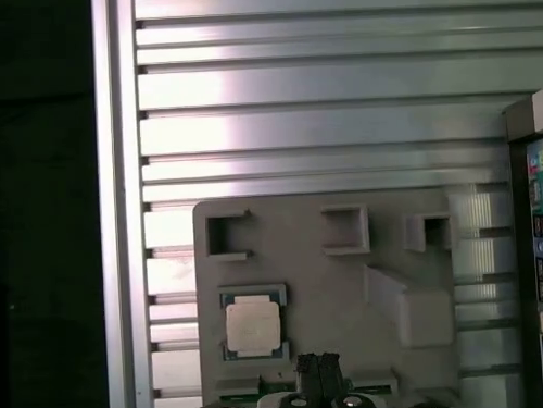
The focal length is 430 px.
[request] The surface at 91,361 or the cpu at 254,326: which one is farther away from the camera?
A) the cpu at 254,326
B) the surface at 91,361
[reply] B
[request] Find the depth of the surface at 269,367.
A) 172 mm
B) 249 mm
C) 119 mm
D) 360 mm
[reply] D
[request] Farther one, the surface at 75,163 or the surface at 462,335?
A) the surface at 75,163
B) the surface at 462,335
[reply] A
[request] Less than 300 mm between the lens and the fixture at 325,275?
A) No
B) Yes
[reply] A
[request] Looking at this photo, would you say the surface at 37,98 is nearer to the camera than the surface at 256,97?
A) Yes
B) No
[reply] B
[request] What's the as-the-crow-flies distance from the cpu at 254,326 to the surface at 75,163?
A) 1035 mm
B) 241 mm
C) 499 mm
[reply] A
